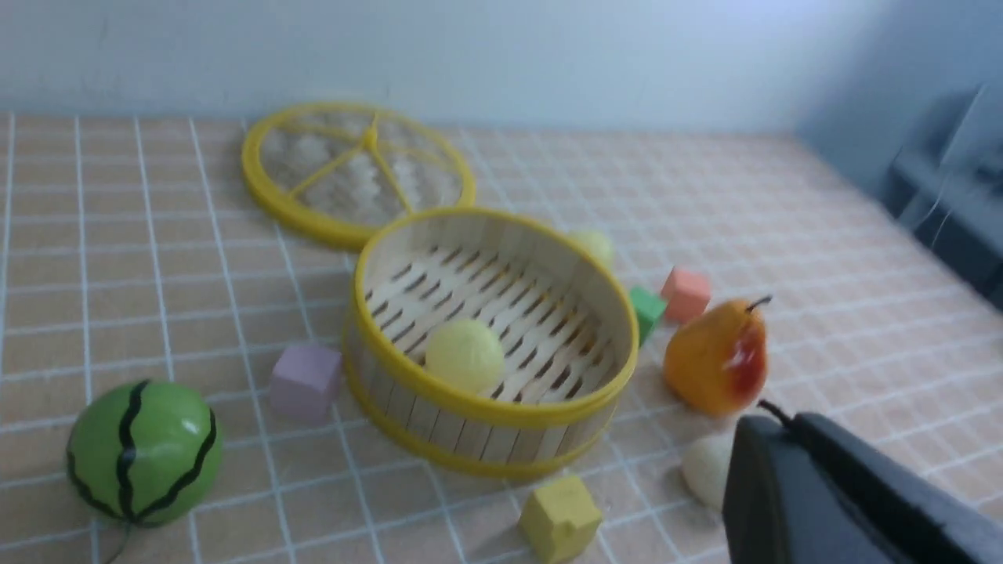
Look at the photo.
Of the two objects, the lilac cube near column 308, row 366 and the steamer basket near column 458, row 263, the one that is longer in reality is the steamer basket.
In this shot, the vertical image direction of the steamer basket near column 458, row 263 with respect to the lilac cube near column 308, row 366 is up.
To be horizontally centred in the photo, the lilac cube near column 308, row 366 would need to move right.
